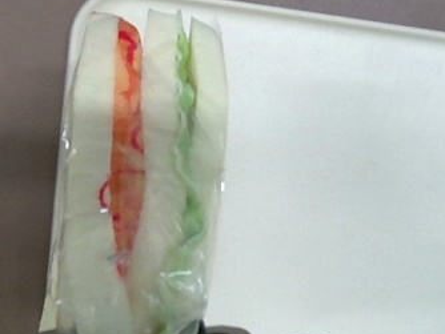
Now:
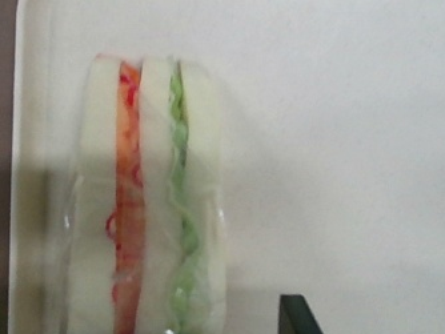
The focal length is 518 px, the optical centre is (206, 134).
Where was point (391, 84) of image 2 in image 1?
[315, 98]
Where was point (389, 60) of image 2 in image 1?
[315, 83]
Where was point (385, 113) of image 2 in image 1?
[310, 117]
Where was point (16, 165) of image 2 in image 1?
[65, 138]
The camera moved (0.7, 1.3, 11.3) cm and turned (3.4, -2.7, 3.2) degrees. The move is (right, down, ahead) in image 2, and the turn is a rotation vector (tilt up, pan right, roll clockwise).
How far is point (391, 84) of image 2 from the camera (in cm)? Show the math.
Match in image 1: (315, 98)
Lens distortion: small
With the camera's turn undone = (315, 98) rotated by (-3.4, 2.7, -3.2) degrees = (339, 122)
Parallax in x = 339 - 391 = -52 px
Pixels from centre = 339 - 206 = 133 px
Depth = (focal length * move right - pixels from centre * move ahead) / parallax = (518 * 0.7 - 133 * 11.3) / (-52) = (362.6 - 1502.9) / (-52) = -1140.3 / (-52) = 21.9 cm
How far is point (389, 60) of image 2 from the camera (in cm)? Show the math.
Match in image 1: (315, 83)
Lens distortion: small
With the camera's turn undone = (315, 83) rotated by (-3.4, 2.7, -3.2) degrees = (338, 107)
Parallax in x = 338 - 389 = -51 px
Pixels from centre = 338 - 206 = 132 px
Depth = (focal length * move right - pixels from centre * move ahead) / parallax = (518 * 0.7 - 132 * 11.3) / (-51) = (362.6 - 1491.6) / (-51) = -1129 / (-51) = 22.1 cm
